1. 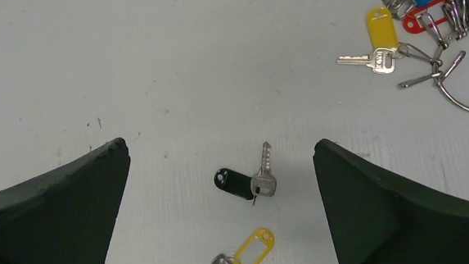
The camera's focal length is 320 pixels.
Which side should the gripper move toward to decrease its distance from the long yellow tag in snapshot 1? right
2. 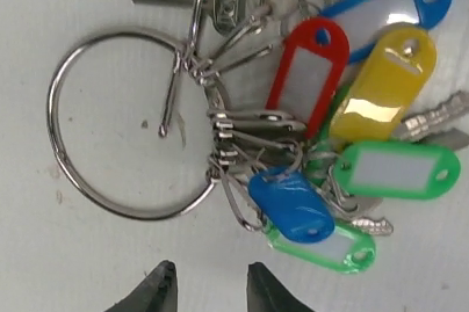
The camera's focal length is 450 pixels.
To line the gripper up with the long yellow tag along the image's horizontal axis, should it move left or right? right
